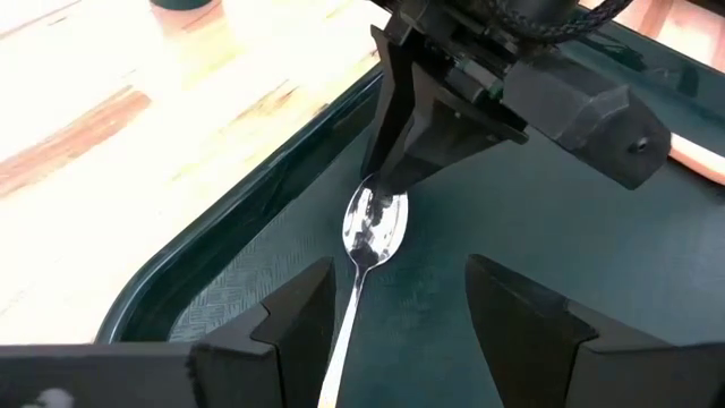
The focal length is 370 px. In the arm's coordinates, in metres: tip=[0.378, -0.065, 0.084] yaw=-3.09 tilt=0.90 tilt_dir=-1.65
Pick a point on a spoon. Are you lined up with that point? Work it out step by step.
Spoon: pixel (376, 214)
Going straight down, the gripper lands at: (357, 337)
Offset right in the picture ≈ 0.007 m
Offset up in the picture ≈ 0.063 m
Picture right, in the arm's axes = (cos(yaw), sin(yaw)) = (cos(-3.09), sin(-3.09)) = (-0.999, -0.052)
Picture up, in the arm's axes = (-sin(yaw), cos(yaw)) = (0.052, -0.999)
Move = offset right × picture right + offset up × picture up = 0.007 × (-0.999, -0.052) + 0.063 × (0.052, -0.999) = (-0.004, -0.063) m
Goal = tip + move = (0.378, -0.065) + (-0.004, -0.063) = (0.374, -0.128) m
Length of the move = √((-0.004)² + (-0.063)²) = 0.063 m
Lined up (within 0.02 m)? 0.063 ≥ 0.02, so no
